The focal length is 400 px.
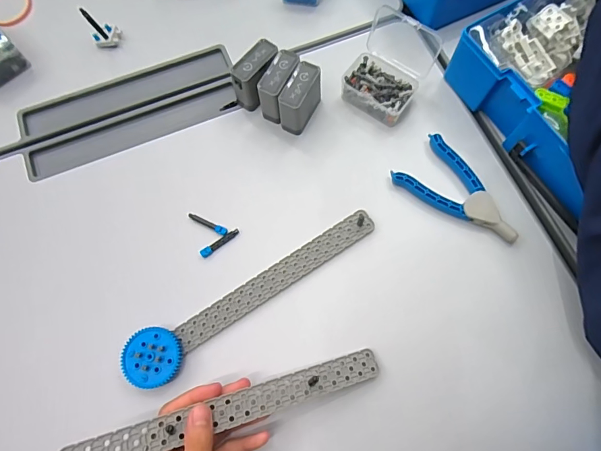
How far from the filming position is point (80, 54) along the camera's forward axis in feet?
1.565

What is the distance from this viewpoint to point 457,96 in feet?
1.460

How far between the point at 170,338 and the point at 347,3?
436mm

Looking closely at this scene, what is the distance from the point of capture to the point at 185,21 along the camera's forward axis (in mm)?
495

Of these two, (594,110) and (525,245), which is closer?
(594,110)

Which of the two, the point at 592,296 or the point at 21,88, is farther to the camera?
the point at 21,88

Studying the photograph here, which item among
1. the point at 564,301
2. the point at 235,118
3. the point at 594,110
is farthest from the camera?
the point at 235,118

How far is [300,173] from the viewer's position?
0.423 metres

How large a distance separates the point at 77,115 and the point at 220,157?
0.180 meters

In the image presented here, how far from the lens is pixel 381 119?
0.434m

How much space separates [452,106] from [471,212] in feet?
0.427

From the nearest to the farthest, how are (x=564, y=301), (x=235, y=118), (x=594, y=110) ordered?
(x=594, y=110), (x=564, y=301), (x=235, y=118)

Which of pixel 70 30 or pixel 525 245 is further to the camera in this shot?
pixel 70 30

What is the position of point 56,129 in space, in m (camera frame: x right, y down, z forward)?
(-0.273, -0.108, 0.452)

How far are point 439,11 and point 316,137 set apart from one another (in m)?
0.204

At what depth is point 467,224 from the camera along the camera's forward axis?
0.390 m

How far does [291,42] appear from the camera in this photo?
48.7 centimetres

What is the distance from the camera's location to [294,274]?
38.4 cm

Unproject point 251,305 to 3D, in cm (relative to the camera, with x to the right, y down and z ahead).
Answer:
(-4.6, 7.5, 37.7)

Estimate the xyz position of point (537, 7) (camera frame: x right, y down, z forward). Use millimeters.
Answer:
(252, -232, 418)

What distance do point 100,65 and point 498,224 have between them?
18.85 inches

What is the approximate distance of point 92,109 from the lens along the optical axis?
1.531 feet

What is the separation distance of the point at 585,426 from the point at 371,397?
186 mm
